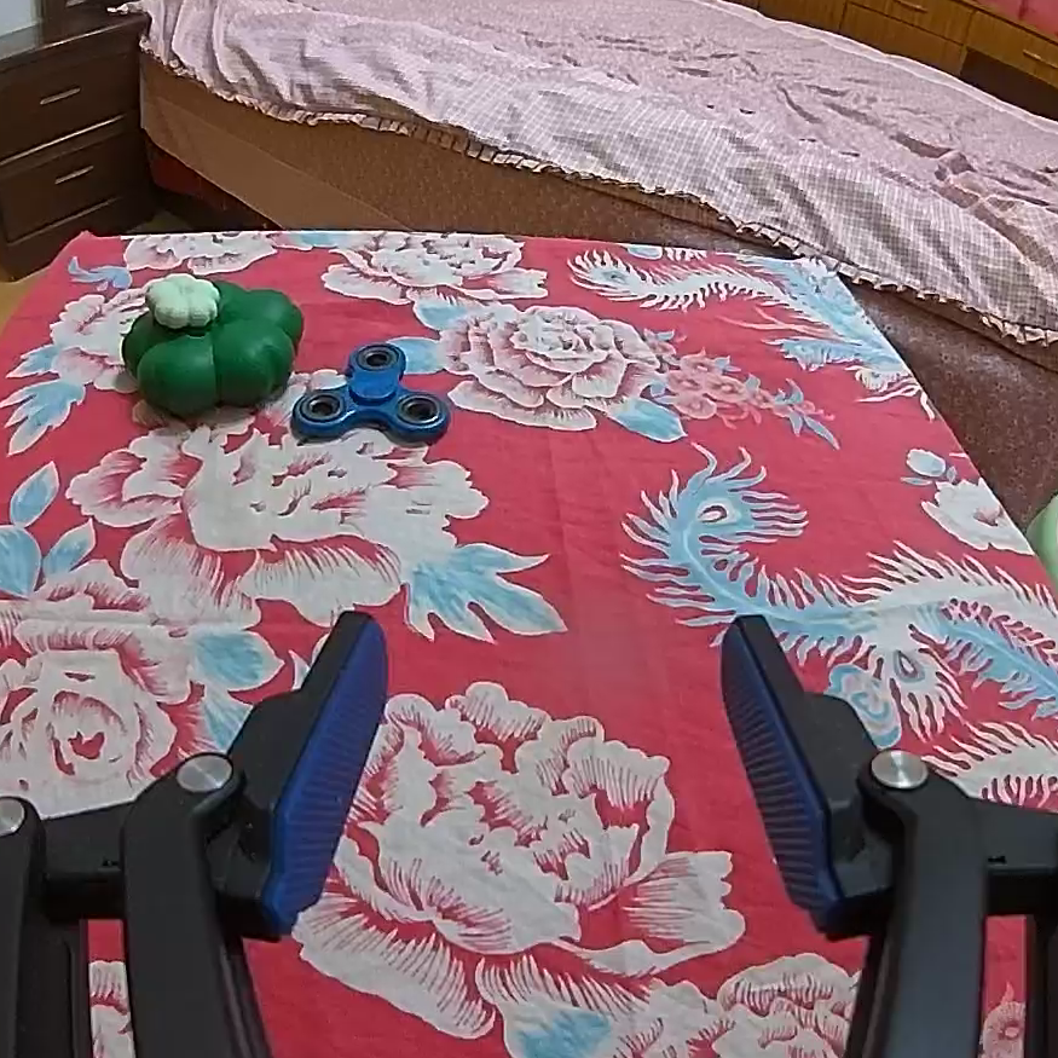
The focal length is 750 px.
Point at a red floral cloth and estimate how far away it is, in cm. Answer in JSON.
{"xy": [573, 485], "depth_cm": 32.5}
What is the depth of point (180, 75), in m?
1.21
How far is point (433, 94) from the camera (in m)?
1.00
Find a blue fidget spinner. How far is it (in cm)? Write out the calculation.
Position in the image: (370, 397)
Edge pixels: (313, 390), (439, 395)
Size in the image = √((439 - 313)² + (395 - 390)²) = 126 px
Real size ≈ 6.0 cm
Depth = focal length × real size / size in the image = 750 × 6.0 / 126 = 35.7 cm
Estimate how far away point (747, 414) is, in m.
0.38
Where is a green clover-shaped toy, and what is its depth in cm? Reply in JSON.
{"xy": [213, 358], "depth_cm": 32.0}
